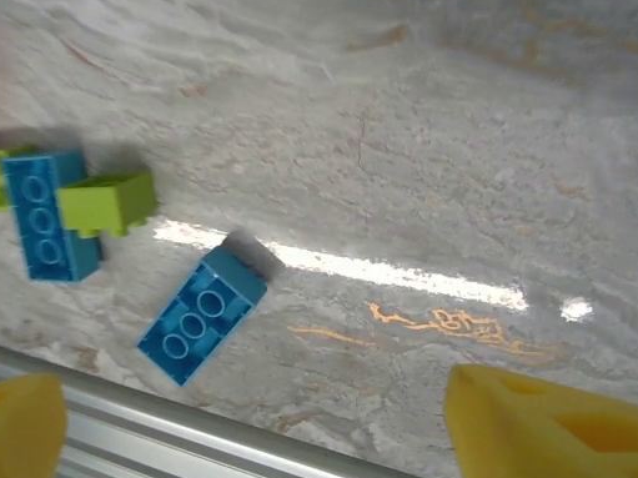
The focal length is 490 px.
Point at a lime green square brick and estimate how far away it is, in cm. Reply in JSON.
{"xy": [112, 204], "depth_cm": 20.9}
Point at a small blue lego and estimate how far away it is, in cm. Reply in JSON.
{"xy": [220, 291], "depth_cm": 21.6}
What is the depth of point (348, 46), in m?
0.190
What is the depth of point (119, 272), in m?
0.258
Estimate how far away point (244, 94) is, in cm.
20.9
